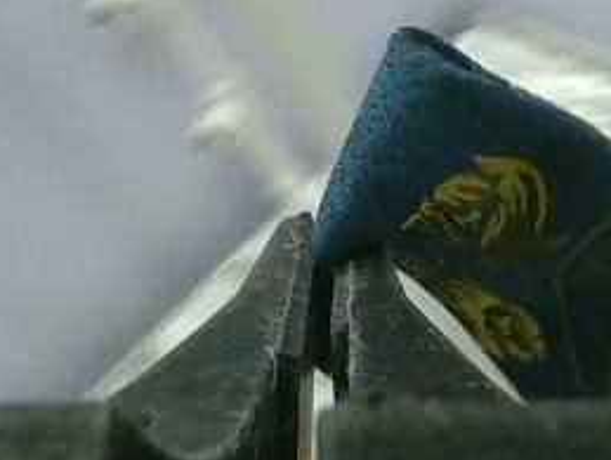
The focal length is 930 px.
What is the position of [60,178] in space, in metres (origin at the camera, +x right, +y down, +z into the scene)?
(-0.212, -0.047, 0.820)

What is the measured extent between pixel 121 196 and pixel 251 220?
0.505 ft

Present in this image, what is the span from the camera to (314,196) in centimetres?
90.0

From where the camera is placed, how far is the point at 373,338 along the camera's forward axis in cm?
9.4

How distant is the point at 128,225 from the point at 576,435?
2.846 feet

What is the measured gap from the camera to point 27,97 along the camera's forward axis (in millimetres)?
770

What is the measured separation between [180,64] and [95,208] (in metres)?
0.15

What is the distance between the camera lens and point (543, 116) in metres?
0.14

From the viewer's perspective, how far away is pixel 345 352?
9.1 cm

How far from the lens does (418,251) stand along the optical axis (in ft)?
0.46

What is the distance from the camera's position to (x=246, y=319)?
0.330ft

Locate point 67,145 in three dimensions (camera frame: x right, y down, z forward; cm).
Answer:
(-20.4, -7.5, 80.9)

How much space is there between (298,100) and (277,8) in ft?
0.33

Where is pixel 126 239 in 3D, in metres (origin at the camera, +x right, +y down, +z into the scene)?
(-0.166, 0.006, 0.889)

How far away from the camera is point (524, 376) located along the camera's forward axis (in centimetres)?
15.4

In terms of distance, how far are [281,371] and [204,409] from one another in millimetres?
12

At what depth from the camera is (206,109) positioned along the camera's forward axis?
0.87 meters
